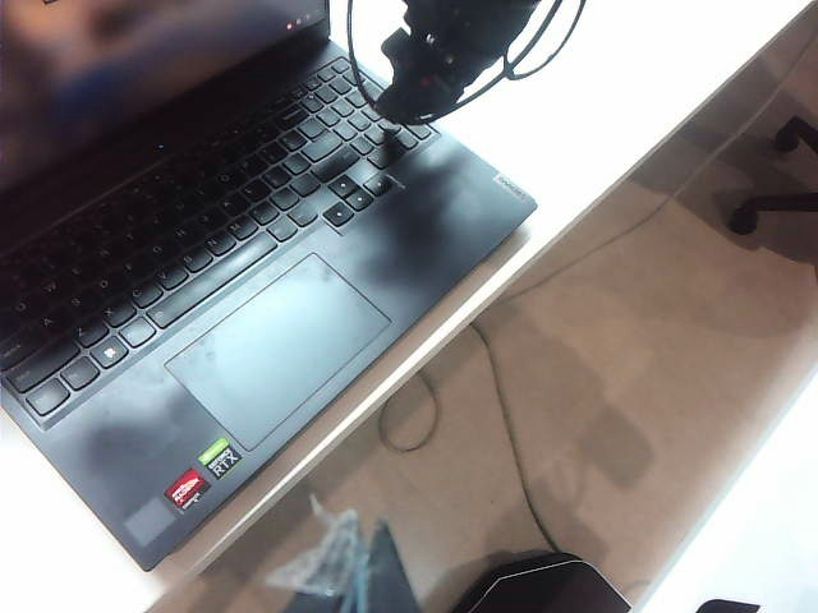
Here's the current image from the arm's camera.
the touchpad seen at 275,345 long side (mm) ... 118
required jaw opening for the touchpad seen at 275,345 (mm) ... 73
